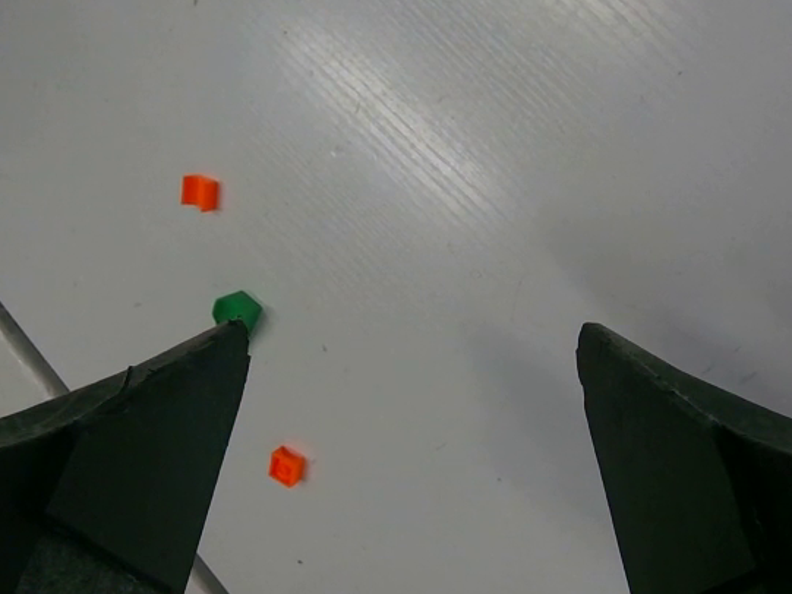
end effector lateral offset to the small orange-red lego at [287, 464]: left 7.3 centimetres
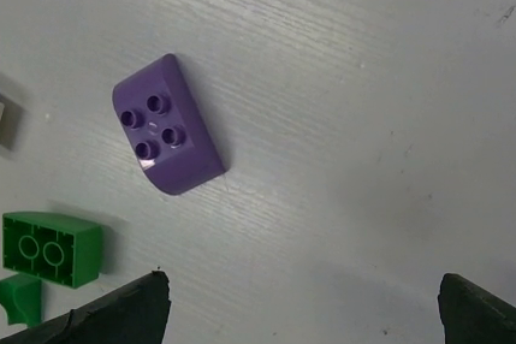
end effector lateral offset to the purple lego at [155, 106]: left 7.1 centimetres
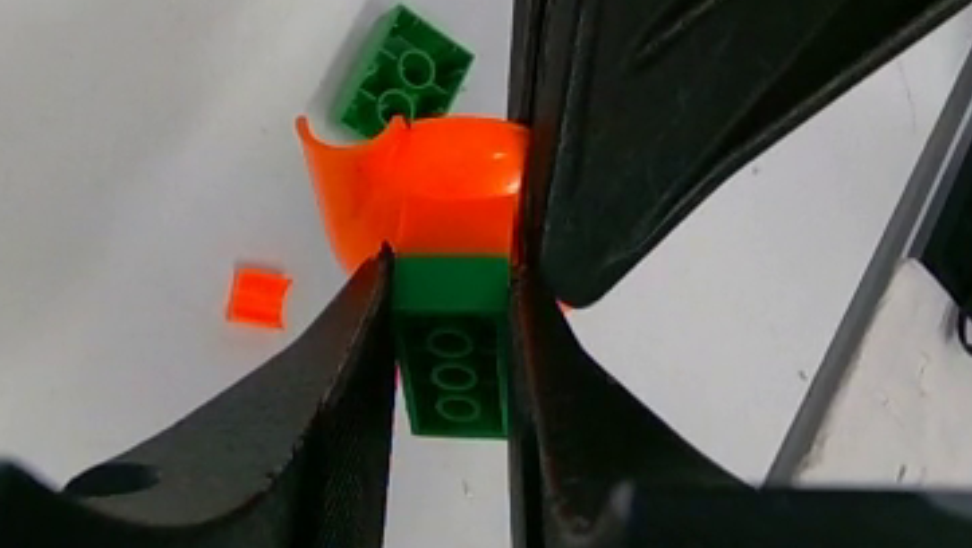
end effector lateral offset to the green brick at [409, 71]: left 2.4 centimetres
